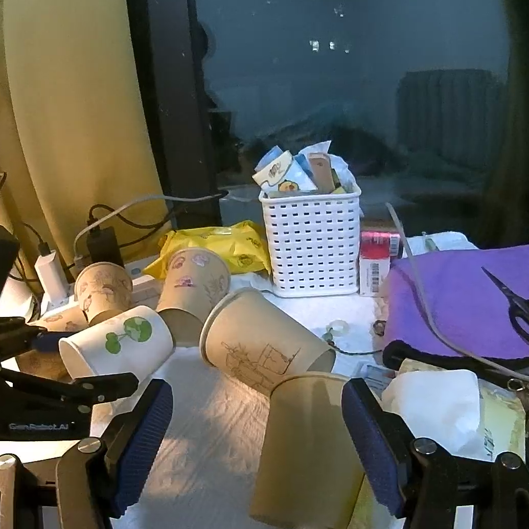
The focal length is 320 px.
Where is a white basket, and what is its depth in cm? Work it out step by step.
Location: (314, 233)
Edges: (269, 246), (359, 239)
Span in pixels = sqrt((359 - 269)**2 + (246 - 239)**2) = 90 px
Physical span ~ 9.2 cm
Distance from the camera = focal length * physical span / span in pixels = 320 * 9.2 / 90 = 32.7 cm
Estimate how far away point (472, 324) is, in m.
0.226
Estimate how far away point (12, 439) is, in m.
0.110
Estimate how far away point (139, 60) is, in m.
0.293
